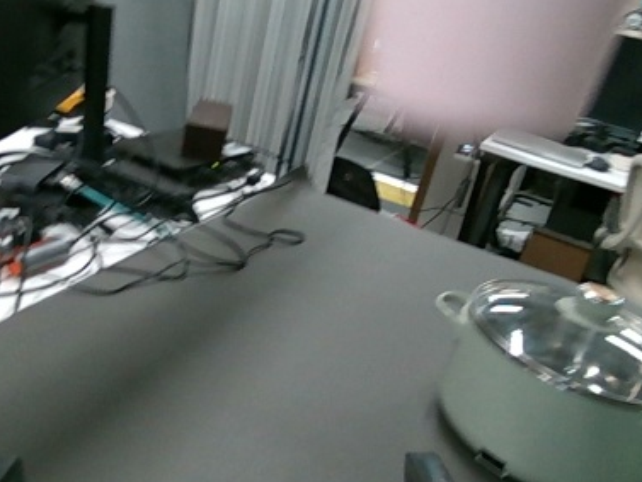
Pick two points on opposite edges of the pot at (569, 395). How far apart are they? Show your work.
Physical size ≈ 23.3 cm
Edge pixels: (475, 454), (630, 313)
Apparent size = √((630 - 475)² + (454 - 313)²) = 210 px
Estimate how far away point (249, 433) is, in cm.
67.1
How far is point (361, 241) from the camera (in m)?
1.186
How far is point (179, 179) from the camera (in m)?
1.203
